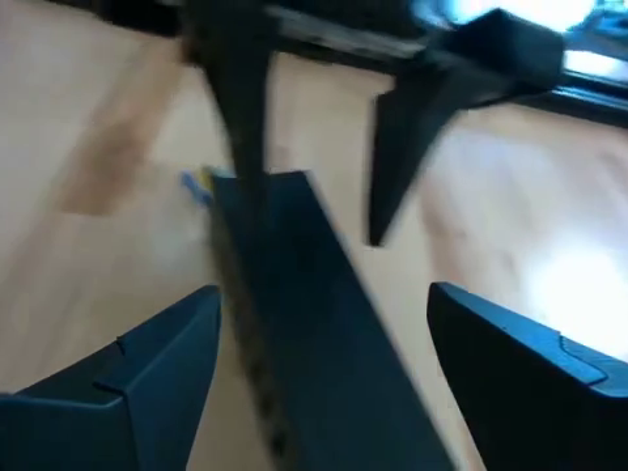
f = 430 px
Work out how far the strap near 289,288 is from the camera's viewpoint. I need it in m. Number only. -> 0.189
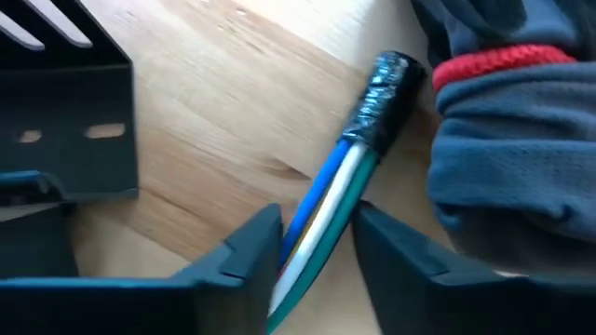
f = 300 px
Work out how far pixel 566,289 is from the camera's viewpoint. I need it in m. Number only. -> 0.034
